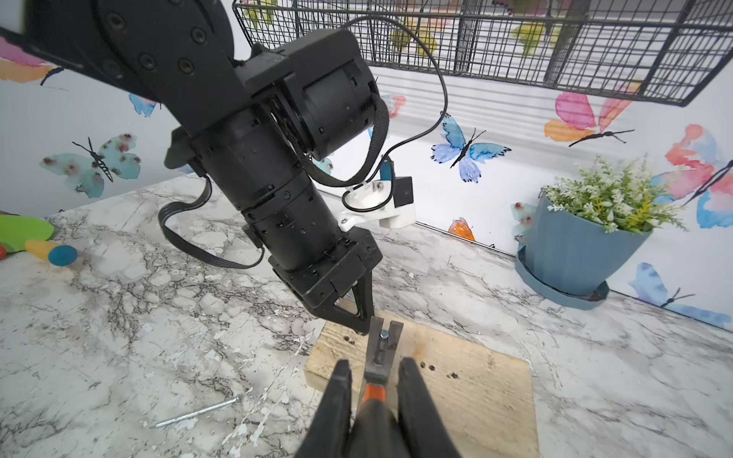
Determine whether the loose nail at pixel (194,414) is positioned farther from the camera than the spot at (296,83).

yes

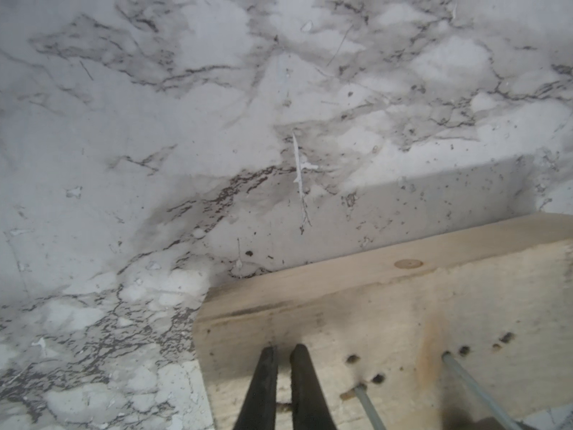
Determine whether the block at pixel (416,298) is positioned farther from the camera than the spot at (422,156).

no

